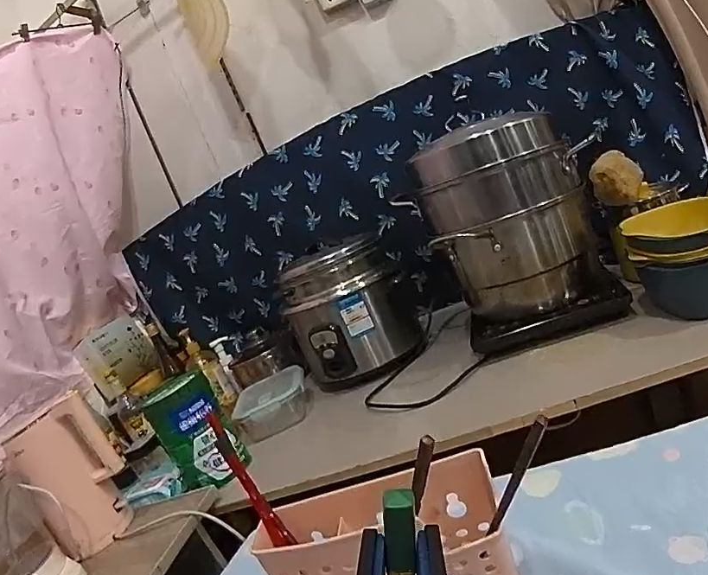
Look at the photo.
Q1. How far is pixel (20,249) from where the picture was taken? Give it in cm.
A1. 107.1cm

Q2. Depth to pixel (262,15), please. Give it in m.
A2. 1.272m

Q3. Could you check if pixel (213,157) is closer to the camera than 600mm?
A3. no

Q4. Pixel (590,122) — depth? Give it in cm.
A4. 105.9cm

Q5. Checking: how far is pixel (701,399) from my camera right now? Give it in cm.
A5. 68.5cm

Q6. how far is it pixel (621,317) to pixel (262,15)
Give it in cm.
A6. 112.6cm

